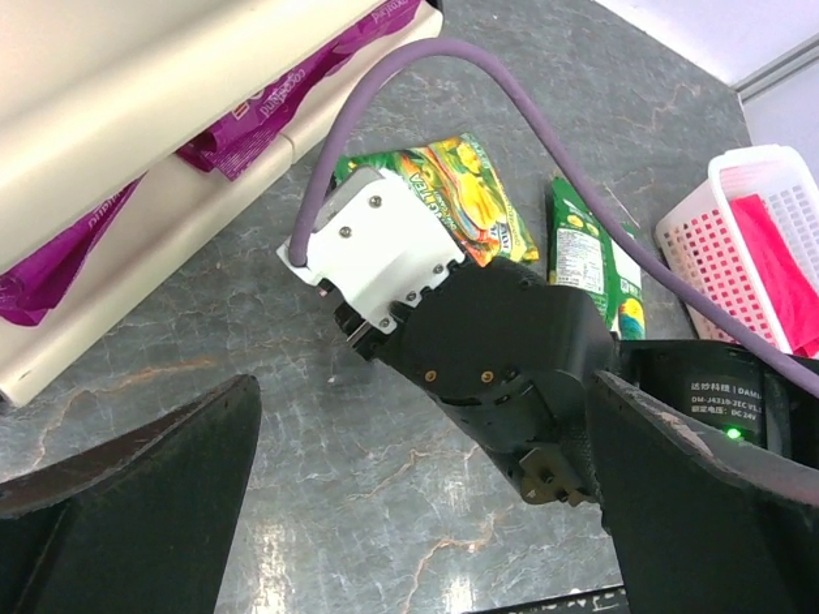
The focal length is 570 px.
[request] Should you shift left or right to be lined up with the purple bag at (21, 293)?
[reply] left
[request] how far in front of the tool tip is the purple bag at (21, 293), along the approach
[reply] 8.6 cm
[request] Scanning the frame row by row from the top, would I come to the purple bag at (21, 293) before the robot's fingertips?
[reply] yes
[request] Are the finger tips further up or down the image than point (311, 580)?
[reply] up
